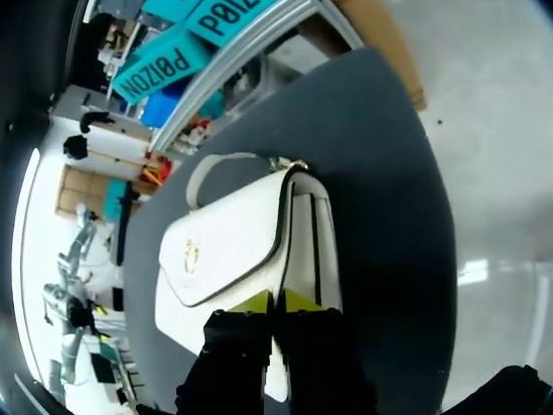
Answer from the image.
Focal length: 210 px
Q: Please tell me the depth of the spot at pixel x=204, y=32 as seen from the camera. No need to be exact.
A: 44 cm
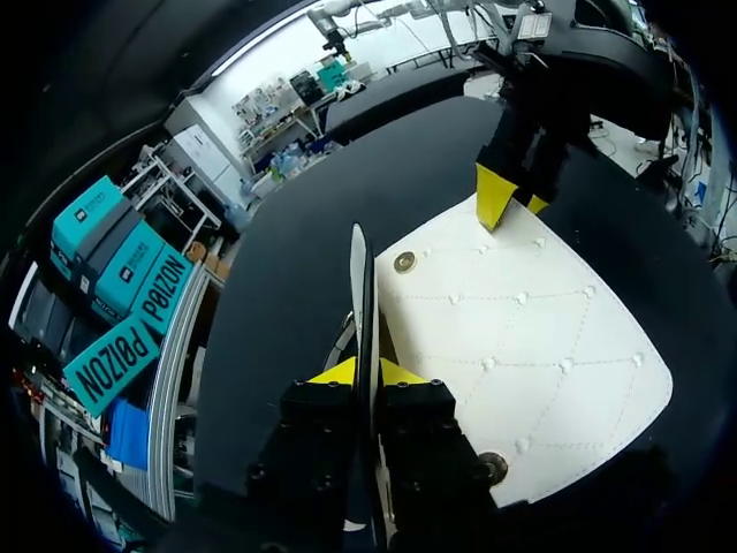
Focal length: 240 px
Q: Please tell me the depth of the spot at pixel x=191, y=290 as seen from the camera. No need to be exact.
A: 71 cm
